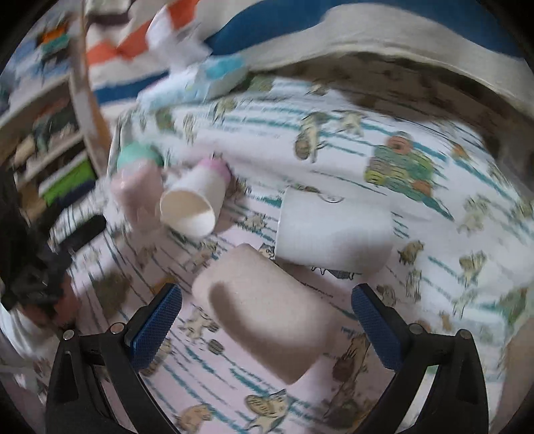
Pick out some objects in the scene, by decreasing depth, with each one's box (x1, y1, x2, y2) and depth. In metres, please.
- green cup: [117, 142, 164, 170], 0.377 m
- white cup: [160, 158, 231, 238], 0.298 m
- pink cup: [110, 160, 164, 230], 0.239 m
- tissue pack: [137, 54, 248, 110], 0.233 m
- white cup: [275, 188, 394, 275], 0.177 m
- beige cup: [192, 244, 340, 384], 0.119 m

